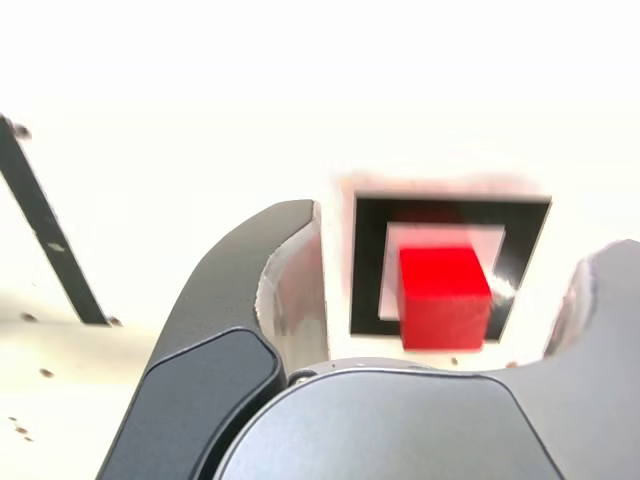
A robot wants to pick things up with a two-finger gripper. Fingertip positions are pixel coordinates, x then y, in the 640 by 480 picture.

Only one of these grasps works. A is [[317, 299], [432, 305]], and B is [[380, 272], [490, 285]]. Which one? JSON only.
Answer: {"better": "B", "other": "finger_hits_object"}

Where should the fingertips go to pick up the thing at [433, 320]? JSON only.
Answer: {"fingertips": [[378, 287], [494, 285]]}

